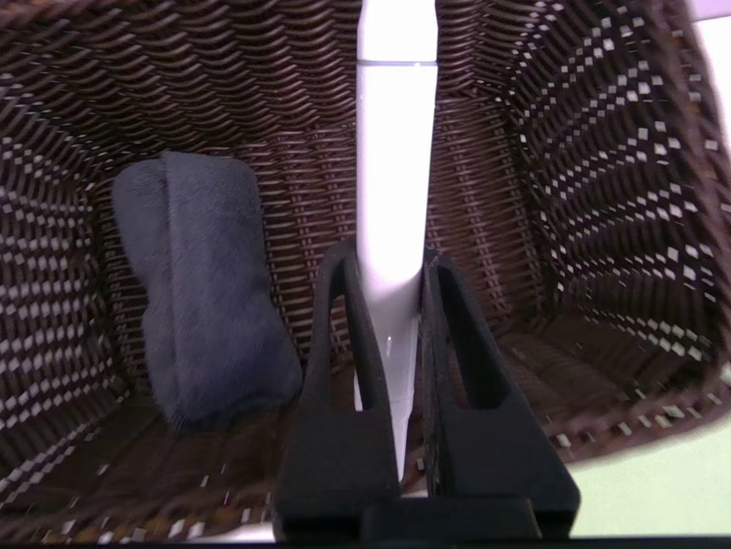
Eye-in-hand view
[request] Of the white marker @ (391, 191) and point (199, 70), which lies nearer to the camera?
[reply] The white marker @ (391, 191) is closer.
[request] Of point (209, 527) and point (292, 200), which lies nearer to the camera?
[reply] Point (209, 527) is closer.
[request] Of point (282, 133) and point (140, 43), which lies nearer to the camera?
[reply] Point (140, 43) is closer.
[request] How far off is point (60, 154) from whoever took this picture? A rough figure will do.
[reply] About 24 cm.
[request] Find the distance between point (469, 273) and the camera. A rough figure will do.
[reply] Around 26 cm.
[request] Let me check the distance from point (199, 70) to point (60, 154). A rough figure will do.
[reply] The distance is about 9 cm.
